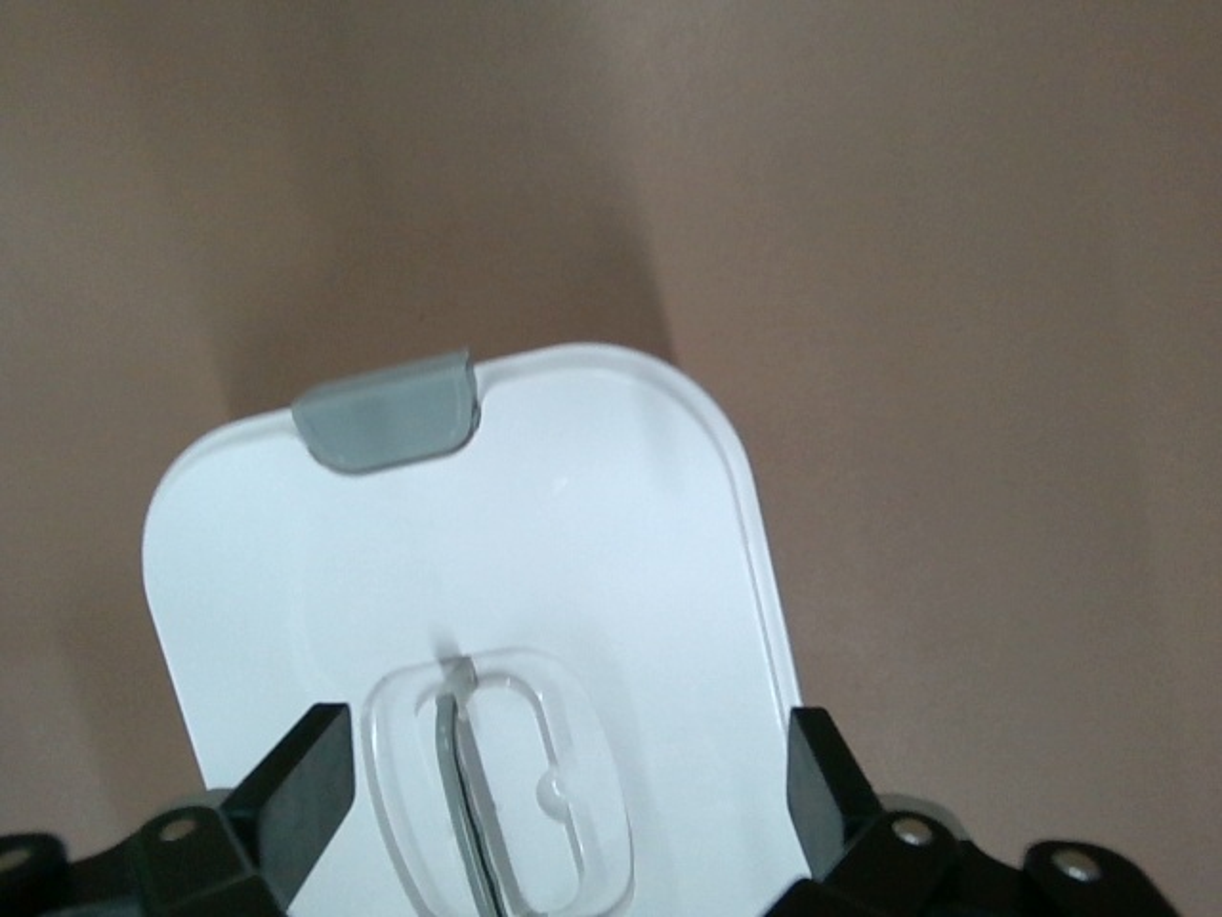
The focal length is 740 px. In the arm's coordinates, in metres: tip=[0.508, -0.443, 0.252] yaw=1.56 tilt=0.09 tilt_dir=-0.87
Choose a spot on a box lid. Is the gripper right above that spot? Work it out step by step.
Box lid: at (569, 564)
Going straight down, the gripper lands at: (607, 599)
Offset right in the image ≈ -0.013 m
Offset up in the image ≈ 0.013 m
Image right, in the arm's axes = (cos(yaw), sin(yaw)) = (cos(1.56), sin(1.56)) = (0.011, 1.000)
Image up, in the arm's axes = (-sin(yaw), cos(yaw)) = (-1.000, 0.011)
Move = offset right · image right + offset up · image up = -0.013 · (0.011, 1.000) + 0.013 · (-1.000, 0.011) = (-0.013, -0.013) m
New position = tip + move = (0.508, -0.443) + (-0.013, -0.013) = (0.495, -0.456) m
Length of the move = √((-0.013)² + (-0.013)²) = 0.018 m
Lined up (within 0.02 m)? 0.018 < 0.02, so yes
